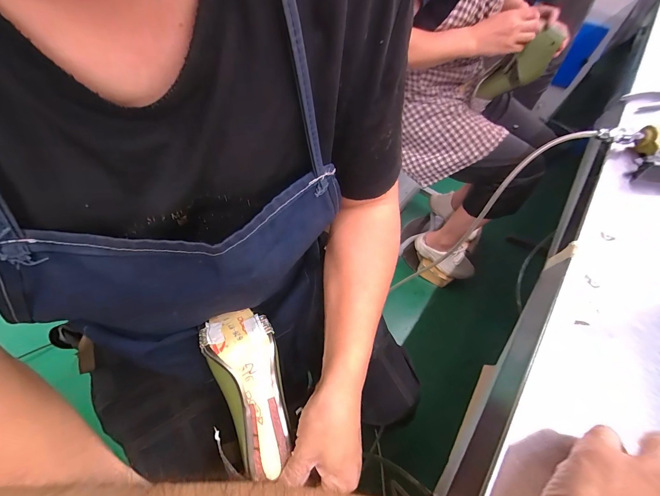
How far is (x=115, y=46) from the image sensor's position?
0.468ft

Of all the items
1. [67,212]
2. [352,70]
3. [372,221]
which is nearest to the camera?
[67,212]

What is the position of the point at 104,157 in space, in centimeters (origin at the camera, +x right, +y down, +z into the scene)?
(-13.2, -5.3, 16.8)

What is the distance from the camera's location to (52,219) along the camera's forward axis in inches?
6.58

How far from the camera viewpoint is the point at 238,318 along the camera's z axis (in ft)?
1.262

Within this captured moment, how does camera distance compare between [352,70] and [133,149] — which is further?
[352,70]

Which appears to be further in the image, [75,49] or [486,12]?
[486,12]

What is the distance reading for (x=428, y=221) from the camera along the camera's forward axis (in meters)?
1.233

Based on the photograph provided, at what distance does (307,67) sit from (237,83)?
46mm

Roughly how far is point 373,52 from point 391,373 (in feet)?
1.394

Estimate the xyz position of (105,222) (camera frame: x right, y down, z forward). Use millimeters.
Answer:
(-148, -17, 188)

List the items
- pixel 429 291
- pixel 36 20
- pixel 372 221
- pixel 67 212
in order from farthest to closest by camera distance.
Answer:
pixel 429 291, pixel 372 221, pixel 67 212, pixel 36 20

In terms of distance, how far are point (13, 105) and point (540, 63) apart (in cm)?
90.9

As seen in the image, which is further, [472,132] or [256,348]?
[472,132]

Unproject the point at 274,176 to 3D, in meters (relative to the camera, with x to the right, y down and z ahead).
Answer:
(-0.043, -0.055, 0.221)

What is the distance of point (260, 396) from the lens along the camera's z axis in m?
0.334

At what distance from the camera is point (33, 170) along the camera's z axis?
5.92 inches

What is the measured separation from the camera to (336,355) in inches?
12.03

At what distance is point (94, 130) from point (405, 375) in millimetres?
488

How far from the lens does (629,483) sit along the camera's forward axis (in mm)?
163

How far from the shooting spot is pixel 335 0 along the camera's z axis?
175 mm

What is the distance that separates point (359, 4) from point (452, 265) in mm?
989

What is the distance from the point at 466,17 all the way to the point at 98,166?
0.781 metres
